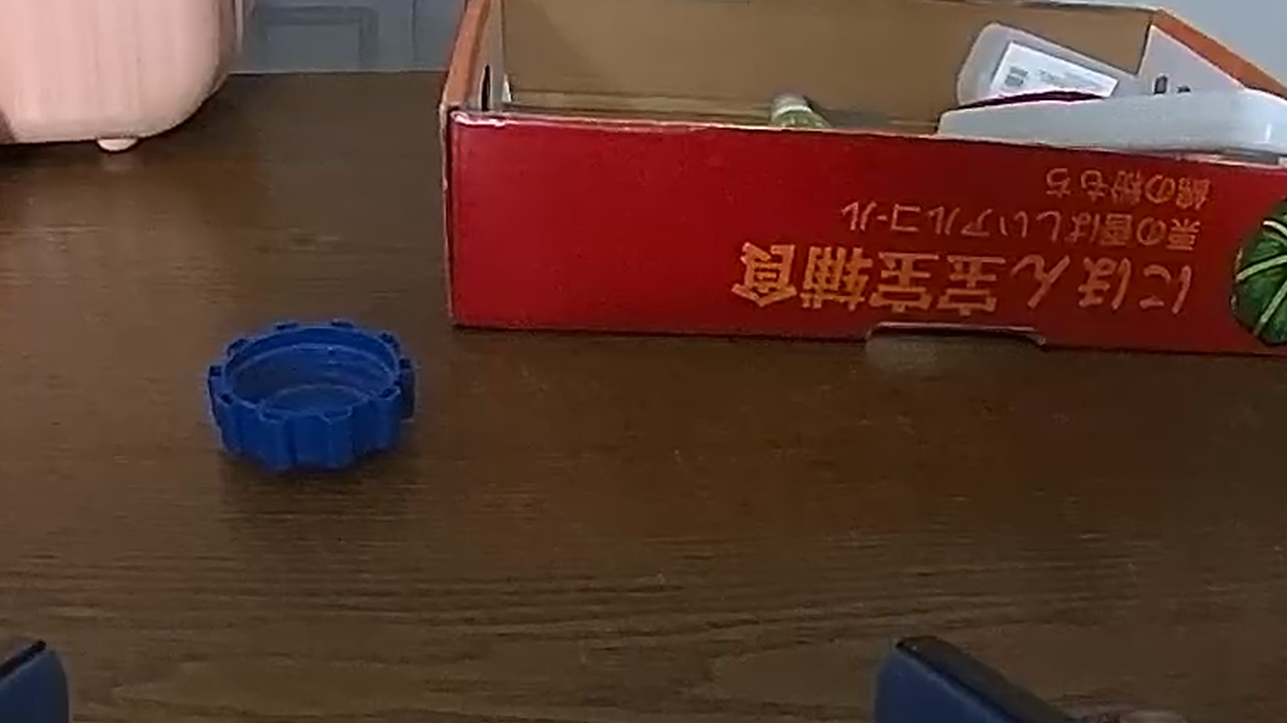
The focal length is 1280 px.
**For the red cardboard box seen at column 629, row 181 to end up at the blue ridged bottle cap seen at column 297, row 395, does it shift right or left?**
left

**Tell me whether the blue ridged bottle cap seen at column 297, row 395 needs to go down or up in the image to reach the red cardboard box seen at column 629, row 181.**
up

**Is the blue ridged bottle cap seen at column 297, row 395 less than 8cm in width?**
Yes.

